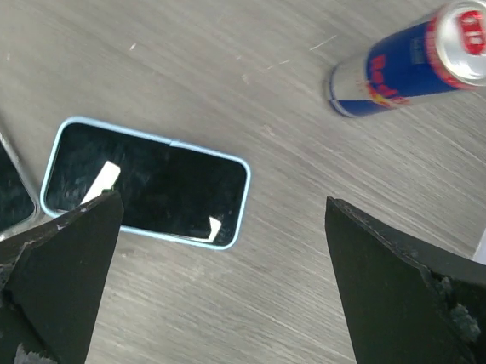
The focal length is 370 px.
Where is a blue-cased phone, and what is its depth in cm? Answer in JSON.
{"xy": [224, 201], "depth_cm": 29.8}
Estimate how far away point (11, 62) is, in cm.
27.7
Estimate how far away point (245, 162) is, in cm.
30.2
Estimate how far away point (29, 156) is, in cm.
27.8
